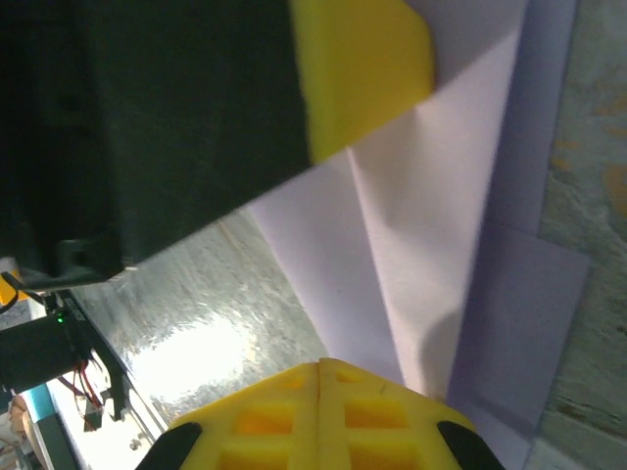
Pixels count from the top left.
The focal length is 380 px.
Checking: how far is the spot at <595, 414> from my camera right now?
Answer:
Maybe 7.6 cm.
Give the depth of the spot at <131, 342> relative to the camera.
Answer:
About 28.7 cm.
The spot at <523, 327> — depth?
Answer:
Estimated at 8.2 cm.
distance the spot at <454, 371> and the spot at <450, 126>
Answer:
approx 6.0 cm
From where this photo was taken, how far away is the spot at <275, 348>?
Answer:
Estimated at 15.2 cm.
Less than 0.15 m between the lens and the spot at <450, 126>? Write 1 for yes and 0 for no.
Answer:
1
